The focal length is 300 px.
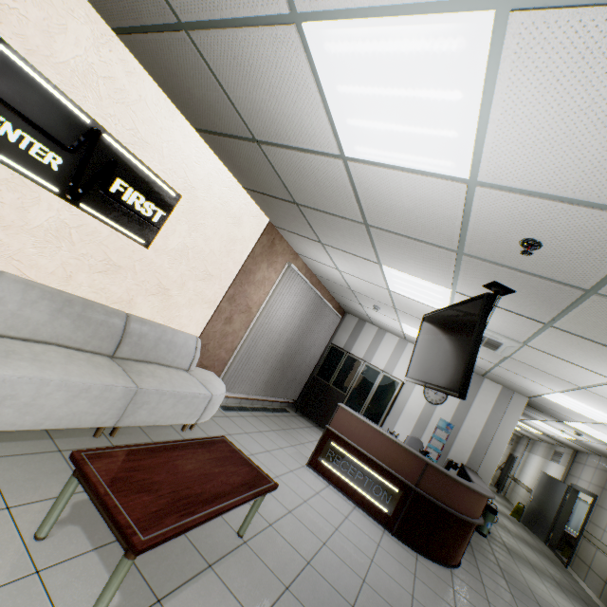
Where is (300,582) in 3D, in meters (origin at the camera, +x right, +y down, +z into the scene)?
(-0.03, 2.44, 2.65)

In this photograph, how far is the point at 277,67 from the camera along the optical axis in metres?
1.98

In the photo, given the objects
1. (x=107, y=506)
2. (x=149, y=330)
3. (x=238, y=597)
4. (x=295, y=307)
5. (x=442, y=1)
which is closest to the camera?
(x=442, y=1)

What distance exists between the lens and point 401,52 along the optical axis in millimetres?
1486

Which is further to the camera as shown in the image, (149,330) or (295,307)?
(295,307)

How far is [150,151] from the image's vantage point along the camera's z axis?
3.17 meters

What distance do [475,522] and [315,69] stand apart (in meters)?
5.94

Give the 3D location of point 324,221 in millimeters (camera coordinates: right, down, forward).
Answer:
(272, -1045, 3867)

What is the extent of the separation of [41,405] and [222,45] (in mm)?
2998

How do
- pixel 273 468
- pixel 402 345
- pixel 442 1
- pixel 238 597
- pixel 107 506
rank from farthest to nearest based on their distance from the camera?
1. pixel 402 345
2. pixel 273 468
3. pixel 238 597
4. pixel 107 506
5. pixel 442 1

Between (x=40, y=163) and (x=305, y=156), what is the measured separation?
7.23 ft

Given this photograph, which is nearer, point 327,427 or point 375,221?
point 375,221

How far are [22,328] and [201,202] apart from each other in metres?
2.27

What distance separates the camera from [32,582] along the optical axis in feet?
5.34

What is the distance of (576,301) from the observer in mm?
2637

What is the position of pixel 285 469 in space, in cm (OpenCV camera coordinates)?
(-27, 256, 466)

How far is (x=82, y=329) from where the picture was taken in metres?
3.05

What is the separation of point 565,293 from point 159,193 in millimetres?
4074

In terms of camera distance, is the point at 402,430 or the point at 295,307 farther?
the point at 402,430

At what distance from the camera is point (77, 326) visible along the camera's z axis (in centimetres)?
301

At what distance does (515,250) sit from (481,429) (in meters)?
6.50

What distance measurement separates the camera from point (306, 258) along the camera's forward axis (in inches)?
236

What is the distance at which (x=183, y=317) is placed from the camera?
14.4 feet
